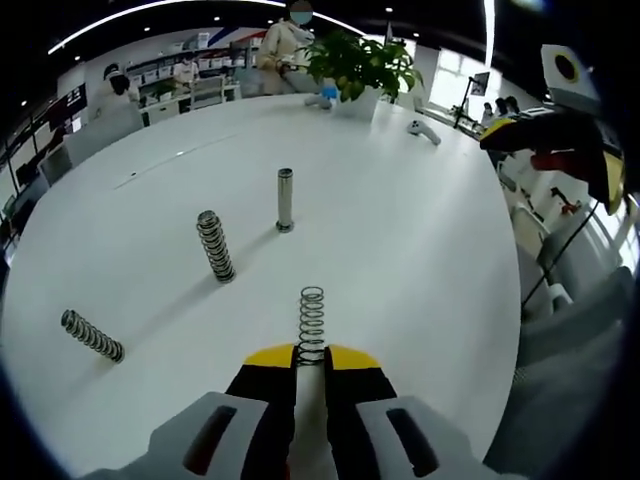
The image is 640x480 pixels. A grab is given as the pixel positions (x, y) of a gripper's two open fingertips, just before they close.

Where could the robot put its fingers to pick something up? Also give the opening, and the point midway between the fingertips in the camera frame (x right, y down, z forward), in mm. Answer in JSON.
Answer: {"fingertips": [[257, 211], [310, 196]], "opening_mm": 51, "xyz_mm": [-25, -39, 177]}

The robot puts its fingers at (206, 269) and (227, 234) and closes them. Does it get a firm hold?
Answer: Yes

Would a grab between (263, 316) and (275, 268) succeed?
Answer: No

